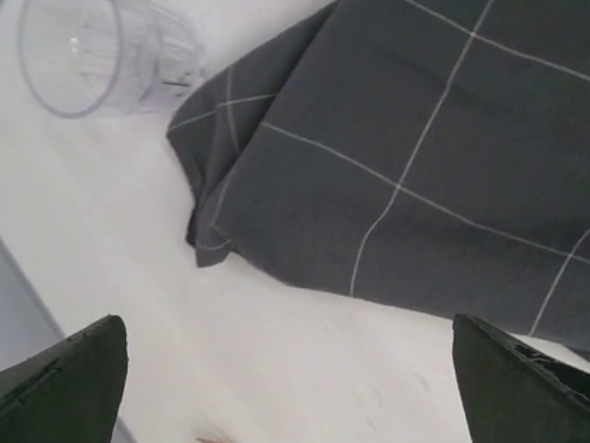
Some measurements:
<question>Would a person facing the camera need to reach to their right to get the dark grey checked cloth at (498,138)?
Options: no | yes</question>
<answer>no</answer>
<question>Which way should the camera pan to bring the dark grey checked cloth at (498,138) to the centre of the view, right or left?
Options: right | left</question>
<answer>right</answer>
